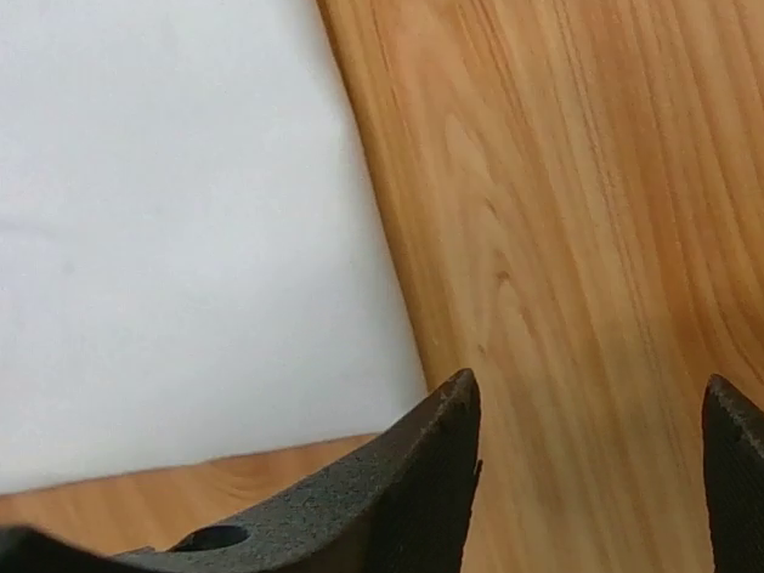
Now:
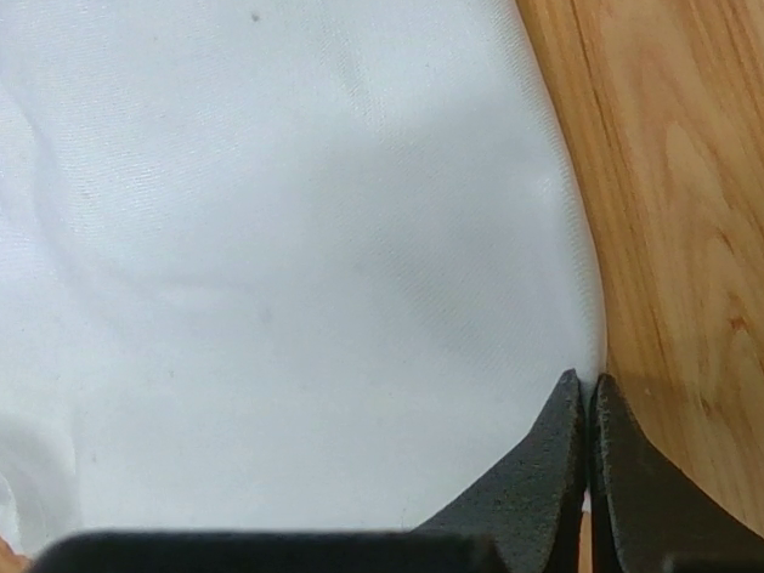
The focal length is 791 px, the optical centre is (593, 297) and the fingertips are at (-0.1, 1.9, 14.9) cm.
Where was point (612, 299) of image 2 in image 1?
[404, 261]
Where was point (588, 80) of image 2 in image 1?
[387, 82]
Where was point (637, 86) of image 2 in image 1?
[423, 87]
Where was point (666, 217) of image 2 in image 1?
[446, 191]
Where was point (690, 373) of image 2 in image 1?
[468, 323]
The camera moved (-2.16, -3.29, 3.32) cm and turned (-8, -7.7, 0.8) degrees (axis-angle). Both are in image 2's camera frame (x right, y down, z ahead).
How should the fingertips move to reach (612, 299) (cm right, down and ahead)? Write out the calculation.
In image 1: (404, 261)
Lens distortion: small
Corrected for the turn = (404, 261) rotated by (8, 7.7, -0.8) degrees = (510, 153)
Parallax in y = 153 − 299 = -146 px
Pixels from centre = 153 − 297 = -144 px
Depth = (focal length × move down − pixels from centre × move ahead) ÷ parallax = (791 × (-3.29) − (-144) × 3.32) ÷ (-146) = (-2602.39 − (-478.08)) ÷ (-146) = -2124.31 ÷ (-146) = 14.6 cm
Right of the camera = (x − centre x) × depth ÷ focal length = (612 − 593) × 14.6 ÷ 791 = 0.4 cm
Down from the camera = (y − centre y) × depth ÷ focal length = (299 − 297) × 14.6 ÷ 791 = 0.0 cm
From the fingertips = (right, down, depth) − fingertips = (0.4, 0.0, 14.6) − (-0.1, 1.9, 14.9) = (0.5, -1.9, -0.3) cm
Between the fingers? maybe
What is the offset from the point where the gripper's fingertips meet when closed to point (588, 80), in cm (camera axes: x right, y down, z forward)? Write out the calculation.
In image 1: (387, 82)
Lens distortion: small
Corrected for the turn = (387, 82) rotated by (8, 7.7, -0.8) degrees = (486, -32)
Parallax in y = -32 − 80 = -112 px
Pixels from centre = -32 − 297 = -329 px
Depth = (focal length × move down − pixels from centre × move ahead) ÷ parallax = (791 × (-3.29) − (-329) × 3.32) ÷ (-112) = (-2602.39 − (-1092.28)) ÷ (-112) = -1510.11 ÷ (-112) = 13.5 cm
Right of the camera = (x − centre x) × depth ÷ focal length = (588 − 593) × 13.5 ÷ 791 = -0.1 cm
Down from the camera = (y − centre y) × depth ÷ focal length = (80 − 297) × 13.5 ÷ 791 = -3.7 cm
From the fingertips = (right, down, depth) − fingertips = (-0.1, -3.7, 13.5) − (-0.1, 1.9, 14.9) = (0.0, -5.6, -1.4) cm
Between the fingers? no
